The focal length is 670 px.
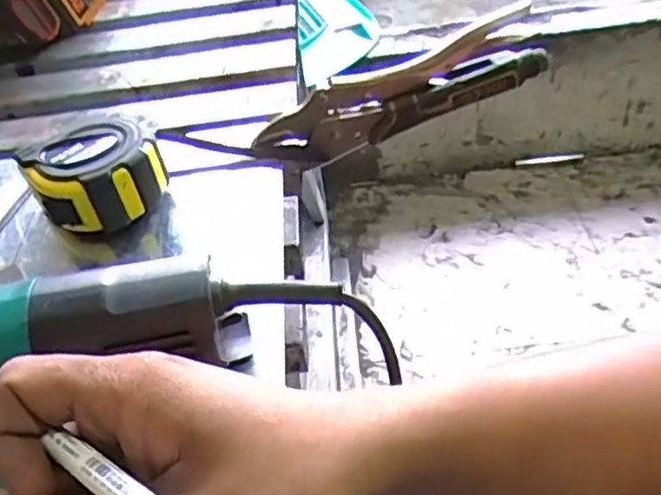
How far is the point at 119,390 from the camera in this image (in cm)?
22.7

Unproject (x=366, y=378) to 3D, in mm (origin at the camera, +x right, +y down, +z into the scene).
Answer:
(75, 269, 1376)

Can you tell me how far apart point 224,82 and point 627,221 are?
1.215 metres

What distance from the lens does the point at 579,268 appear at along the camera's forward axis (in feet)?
4.786

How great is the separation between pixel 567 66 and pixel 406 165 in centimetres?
47.3

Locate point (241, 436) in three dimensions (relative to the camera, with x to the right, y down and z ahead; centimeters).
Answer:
(-3.0, 6.4, 22.5)

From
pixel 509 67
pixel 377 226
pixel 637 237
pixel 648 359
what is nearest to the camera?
pixel 509 67

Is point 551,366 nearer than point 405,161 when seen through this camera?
Yes

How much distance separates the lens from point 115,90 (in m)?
0.575

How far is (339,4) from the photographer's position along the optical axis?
1714 millimetres

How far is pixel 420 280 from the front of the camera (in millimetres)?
1535

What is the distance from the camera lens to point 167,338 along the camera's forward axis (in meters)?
0.309

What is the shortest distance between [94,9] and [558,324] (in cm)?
107.1

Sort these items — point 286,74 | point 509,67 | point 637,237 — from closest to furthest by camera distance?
point 509,67
point 286,74
point 637,237

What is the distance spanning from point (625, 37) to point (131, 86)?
3.725 ft

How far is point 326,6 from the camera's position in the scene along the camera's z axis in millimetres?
1767

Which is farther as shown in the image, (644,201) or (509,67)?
(644,201)

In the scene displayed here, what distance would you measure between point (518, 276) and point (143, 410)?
135.1 centimetres

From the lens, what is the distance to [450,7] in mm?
1794

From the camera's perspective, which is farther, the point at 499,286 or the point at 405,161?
the point at 405,161

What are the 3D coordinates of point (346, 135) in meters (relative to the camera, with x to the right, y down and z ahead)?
(0.011, -0.080, 0.477)

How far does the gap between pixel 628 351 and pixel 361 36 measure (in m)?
0.901

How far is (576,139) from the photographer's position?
167.4cm
